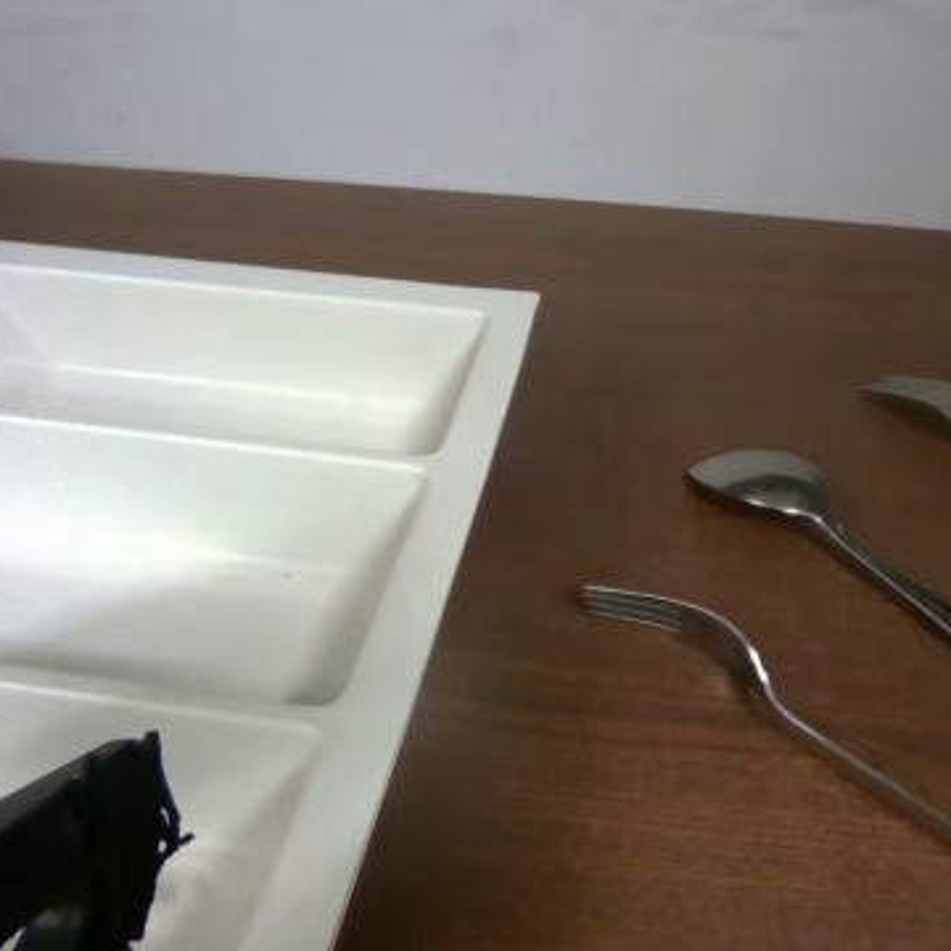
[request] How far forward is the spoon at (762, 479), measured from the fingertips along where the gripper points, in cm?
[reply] 25.1 cm
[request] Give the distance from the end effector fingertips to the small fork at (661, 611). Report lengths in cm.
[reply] 21.9 cm
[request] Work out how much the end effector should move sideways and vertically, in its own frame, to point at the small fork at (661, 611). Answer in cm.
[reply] 3.3 cm right, 10.4 cm down
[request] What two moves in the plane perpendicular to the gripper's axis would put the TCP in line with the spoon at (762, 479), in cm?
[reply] 7.8 cm right, 7.9 cm down
